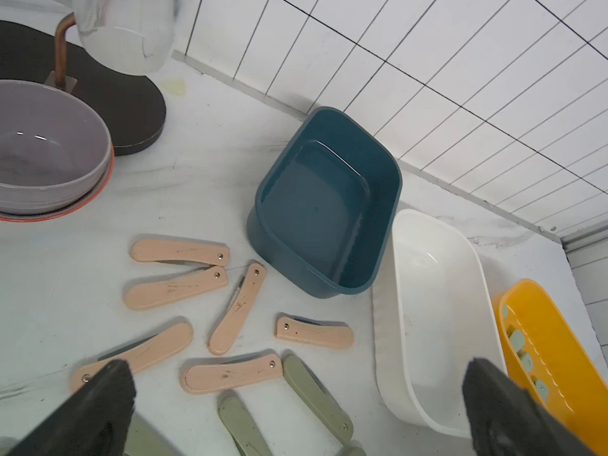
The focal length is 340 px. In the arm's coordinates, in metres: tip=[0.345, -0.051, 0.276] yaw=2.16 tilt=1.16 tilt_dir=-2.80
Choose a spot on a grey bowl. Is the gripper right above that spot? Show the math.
Grey bowl: pixel (17, 149)
Where the gripper would land: (135, 421)
Gap right in the picture ≈ -0.149 m
Gap up in the picture ≈ 0.182 m
Picture right, in the arm's axes = (cos(yaw), sin(yaw)) = (cos(2.16), sin(2.16)) = (-0.556, 0.831)
Picture up, in the arm's axes = (-sin(yaw), cos(yaw)) = (-0.831, -0.556)
Move = gap right · picture right + gap up · picture up = -0.149 · (-0.556, 0.831) + 0.182 · (-0.831, -0.556) = (-0.068, -0.225) m
Target = tip + move = (0.345, -0.051) + (-0.068, -0.225) = (0.277, -0.276) m
Distance to move = √((-0.068)² + (-0.225)²) = 0.235 m
Lined up (within 0.02 m)? 0.235 ≥ 0.02, so no
